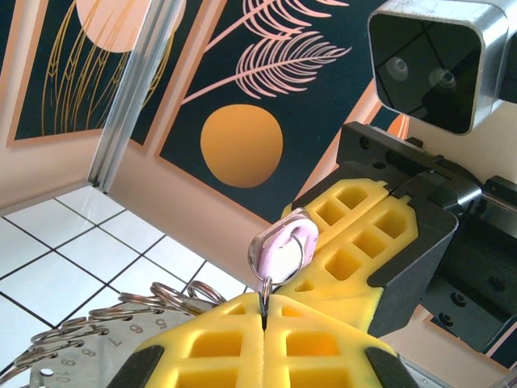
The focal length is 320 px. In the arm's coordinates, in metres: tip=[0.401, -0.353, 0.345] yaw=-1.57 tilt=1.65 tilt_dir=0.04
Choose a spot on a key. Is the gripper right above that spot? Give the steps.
Key: pixel (279, 250)
Where the gripper would land: below the image
Gap right in the image ~ -0.002 m
Gap up in the image ~ 0.013 m
Image right, in the arm's axes = (cos(yaw), sin(yaw)) = (cos(-1.57), sin(-1.57)) = (0.001, -1.000)
Image up, in the arm's axes = (-sin(yaw), cos(yaw)) = (1.000, 0.001)
Move = gap right * image right + gap up * image up = -0.002 * (0.001, -1.000) + 0.013 * (1.000, 0.001) = (0.013, 0.002) m
Target = tip + move = (0.401, -0.353) + (0.013, 0.002) = (0.414, -0.351) m
Length of the move = sqrt(0.013**2 + 0.002**2) = 0.013 m
Lined up (within 0.02 m)? 0.013 < 0.02, so yes
